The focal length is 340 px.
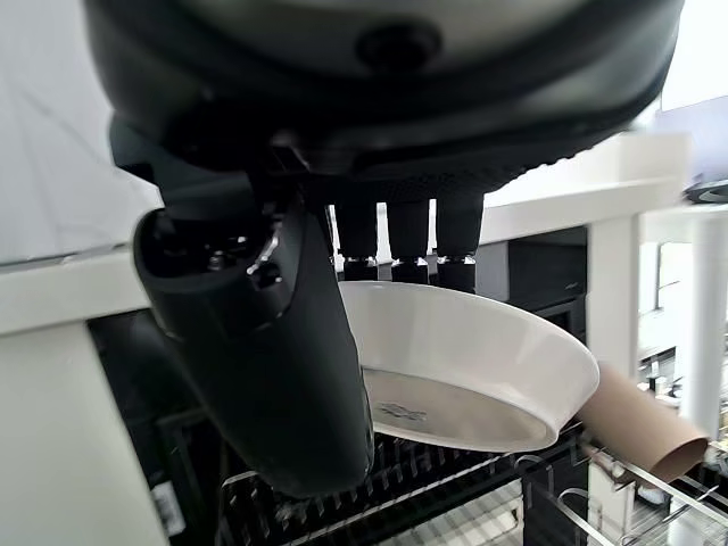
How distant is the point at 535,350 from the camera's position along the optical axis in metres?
0.112

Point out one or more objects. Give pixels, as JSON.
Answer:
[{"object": "brown cylinder", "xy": [643, 427]}]

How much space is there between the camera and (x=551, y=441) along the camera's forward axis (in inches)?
5.86

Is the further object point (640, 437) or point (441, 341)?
point (640, 437)

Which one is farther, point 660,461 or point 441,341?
point 660,461

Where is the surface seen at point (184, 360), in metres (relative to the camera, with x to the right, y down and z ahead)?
(-0.032, 0.014, 0.062)

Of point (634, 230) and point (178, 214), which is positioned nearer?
point (178, 214)

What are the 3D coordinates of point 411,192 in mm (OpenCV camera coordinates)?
(13, -24, 88)

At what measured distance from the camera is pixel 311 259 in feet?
0.217

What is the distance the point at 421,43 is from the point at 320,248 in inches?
1.53

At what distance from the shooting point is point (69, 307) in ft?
0.784

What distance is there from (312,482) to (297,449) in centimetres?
1.4

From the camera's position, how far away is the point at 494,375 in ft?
0.358

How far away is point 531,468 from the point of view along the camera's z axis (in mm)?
460

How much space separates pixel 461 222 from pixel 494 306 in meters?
0.035

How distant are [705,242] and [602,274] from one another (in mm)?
175

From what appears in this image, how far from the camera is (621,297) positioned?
1.674 feet

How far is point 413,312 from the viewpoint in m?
0.107
